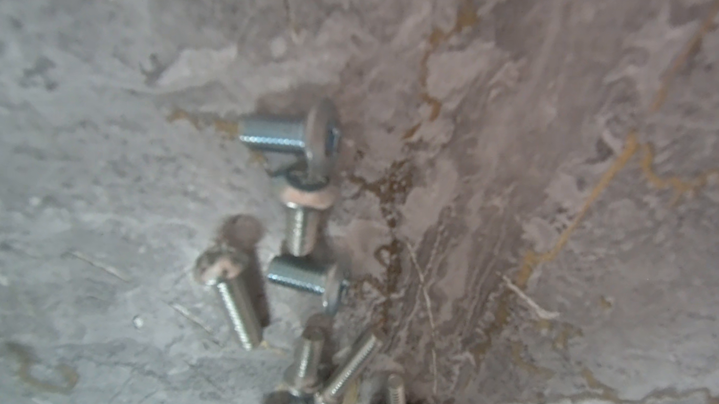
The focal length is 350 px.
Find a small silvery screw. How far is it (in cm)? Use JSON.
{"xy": [220, 264], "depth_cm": 6.9}
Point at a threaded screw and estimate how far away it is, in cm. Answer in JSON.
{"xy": [395, 382], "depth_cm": 9.0}
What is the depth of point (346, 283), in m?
0.074
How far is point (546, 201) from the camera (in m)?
0.070
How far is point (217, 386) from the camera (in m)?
0.091
